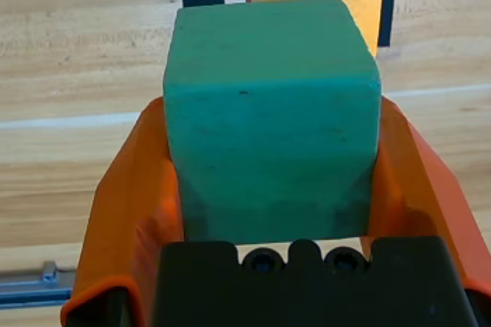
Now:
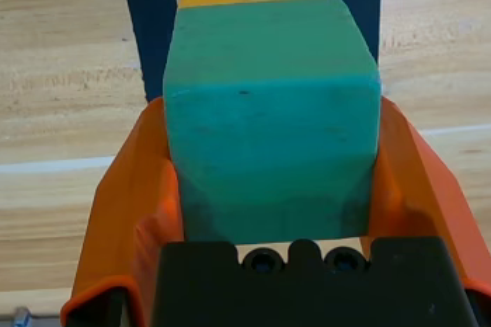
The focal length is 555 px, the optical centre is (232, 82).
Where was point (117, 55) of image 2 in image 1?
[164, 16]
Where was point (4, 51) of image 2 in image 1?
[62, 9]
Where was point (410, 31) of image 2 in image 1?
out of view
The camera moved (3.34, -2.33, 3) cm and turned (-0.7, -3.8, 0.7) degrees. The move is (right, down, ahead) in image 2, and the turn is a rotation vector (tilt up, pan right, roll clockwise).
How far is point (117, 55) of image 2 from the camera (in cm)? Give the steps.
Match in image 1: (164, 16)
Lens distortion: small
Without the rotation = (164, 16) rotated by (0.7, 3.8, -0.7) degrees = (200, 10)
Shift in x = 200 - 117 = 83 px
Pixels from centre = 200 - 232 = -32 px
Depth = (focal length · move right - pixels from centre · move ahead) / shift = (555 · 3.34 - (-32) · 3) / 83 = (1853.7 - (-96)) / 83 = 1949.7 / 83 = 23.5 cm
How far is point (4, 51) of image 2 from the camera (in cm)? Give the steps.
Match in image 1: (62, 9)
Lens distortion: small
Without the rotation = (62, 9) rotated by (0.7, 3.8, -0.7) degrees = (100, 5)
Shift in x = 100 - 4 = 96 px
Pixels from centre = 100 - 232 = -132 px
Depth = (focal length · move right - pixels from centre · move ahead) / shift = (555 · 3.34 - (-132) · 3) / 96 = (1853.7 - (-396)) / 96 = 2249.7 / 96 = 23.4 cm
